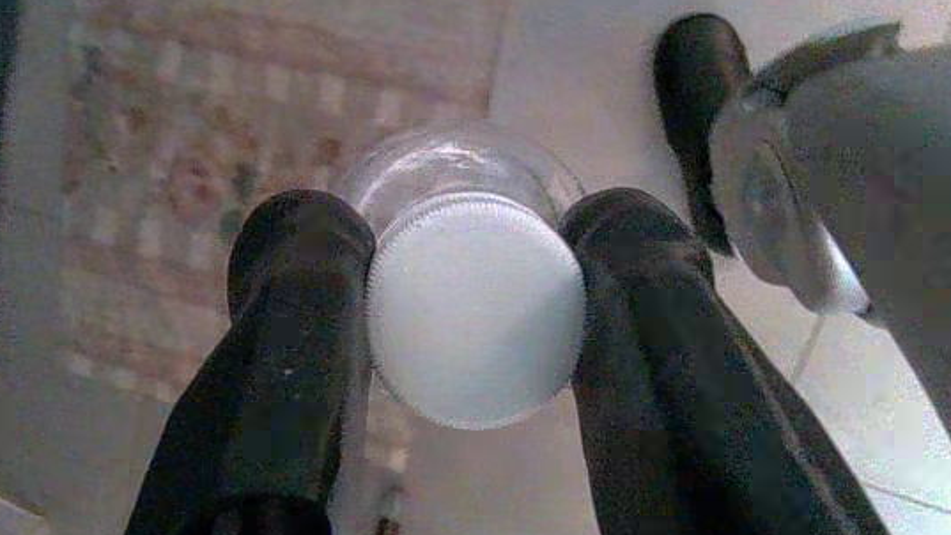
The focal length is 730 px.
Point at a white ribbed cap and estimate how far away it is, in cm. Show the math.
Location: (477, 293)
Opposite edges: (475, 193), (475, 427)
Apparent size = 427 − 193 = 234 px
Physical size ≈ 3.0 cm
Depth = focal length × physical size ÷ apparent size = 730 × 3.0 ÷ 234 = 9.4 cm
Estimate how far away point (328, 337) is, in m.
0.067
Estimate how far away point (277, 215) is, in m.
0.092
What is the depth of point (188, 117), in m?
0.678
